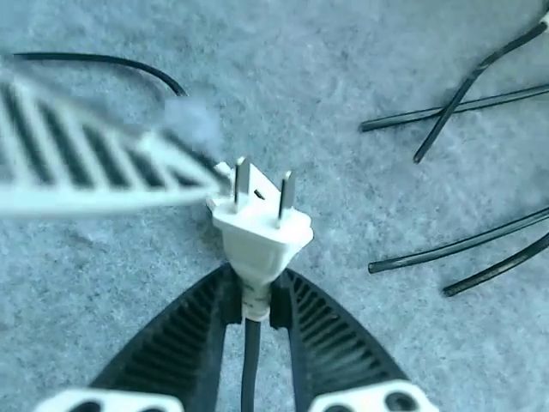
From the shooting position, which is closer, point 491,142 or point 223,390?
point 223,390

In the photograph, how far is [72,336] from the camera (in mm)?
172

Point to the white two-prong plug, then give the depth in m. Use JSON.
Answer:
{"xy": [258, 227], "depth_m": 0.109}

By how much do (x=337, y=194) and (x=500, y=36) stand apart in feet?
0.499

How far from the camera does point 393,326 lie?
194 mm

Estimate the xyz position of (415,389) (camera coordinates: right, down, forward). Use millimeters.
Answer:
(27, 37, 80)

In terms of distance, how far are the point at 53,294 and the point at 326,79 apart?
174mm

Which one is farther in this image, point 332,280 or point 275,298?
point 332,280

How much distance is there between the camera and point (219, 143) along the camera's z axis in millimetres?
200

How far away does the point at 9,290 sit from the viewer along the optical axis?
6.75 inches

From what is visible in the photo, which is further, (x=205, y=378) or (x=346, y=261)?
(x=346, y=261)

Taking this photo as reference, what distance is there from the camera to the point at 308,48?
0.220 metres

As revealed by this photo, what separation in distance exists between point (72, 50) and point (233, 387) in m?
0.185

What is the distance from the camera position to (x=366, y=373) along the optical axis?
0.084 meters

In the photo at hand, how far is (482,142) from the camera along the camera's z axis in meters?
0.224

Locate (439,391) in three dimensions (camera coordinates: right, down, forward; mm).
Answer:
(76, 91, 191)

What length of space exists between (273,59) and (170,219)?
0.104 meters

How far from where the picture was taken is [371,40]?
227 mm
